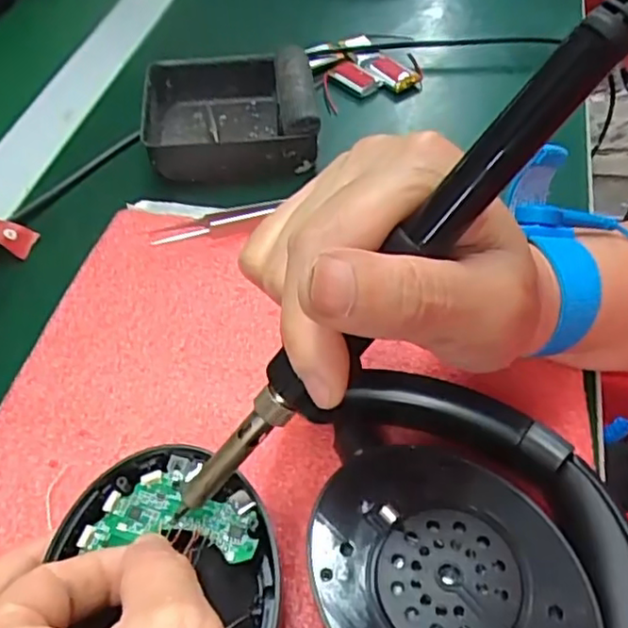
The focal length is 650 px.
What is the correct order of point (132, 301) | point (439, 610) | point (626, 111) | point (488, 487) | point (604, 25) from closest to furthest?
point (604, 25), point (439, 610), point (488, 487), point (132, 301), point (626, 111)

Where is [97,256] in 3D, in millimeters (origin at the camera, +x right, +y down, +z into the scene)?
(-105, -28, 315)

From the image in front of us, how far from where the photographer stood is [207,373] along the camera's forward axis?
10.73 inches

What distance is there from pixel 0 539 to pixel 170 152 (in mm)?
199

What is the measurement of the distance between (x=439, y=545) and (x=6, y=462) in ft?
0.544

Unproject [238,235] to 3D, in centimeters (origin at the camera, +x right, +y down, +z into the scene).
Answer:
(-3.7, -3.8, 31.6)

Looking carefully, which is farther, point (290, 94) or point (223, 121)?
point (223, 121)

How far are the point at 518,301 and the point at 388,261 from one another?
3.9 cm

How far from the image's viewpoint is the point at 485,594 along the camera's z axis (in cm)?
18.6

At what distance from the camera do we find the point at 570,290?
0.222 meters

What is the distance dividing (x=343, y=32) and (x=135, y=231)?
1.134 feet

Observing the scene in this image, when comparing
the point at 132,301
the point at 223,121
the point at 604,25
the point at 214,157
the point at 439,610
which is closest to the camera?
the point at 604,25

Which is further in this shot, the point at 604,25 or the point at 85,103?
the point at 85,103

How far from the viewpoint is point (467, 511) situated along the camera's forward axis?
0.202 meters

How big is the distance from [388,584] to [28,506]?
13.6 centimetres

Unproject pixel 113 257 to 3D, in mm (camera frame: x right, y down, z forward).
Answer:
(-97, -27, 314)

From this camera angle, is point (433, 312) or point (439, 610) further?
point (439, 610)

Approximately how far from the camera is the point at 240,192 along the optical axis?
1.177ft

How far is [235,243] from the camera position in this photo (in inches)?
12.37

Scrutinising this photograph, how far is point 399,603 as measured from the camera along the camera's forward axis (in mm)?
186

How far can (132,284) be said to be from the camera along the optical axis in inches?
11.94

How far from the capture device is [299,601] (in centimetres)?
21.6

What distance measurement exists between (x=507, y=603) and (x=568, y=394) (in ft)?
0.336
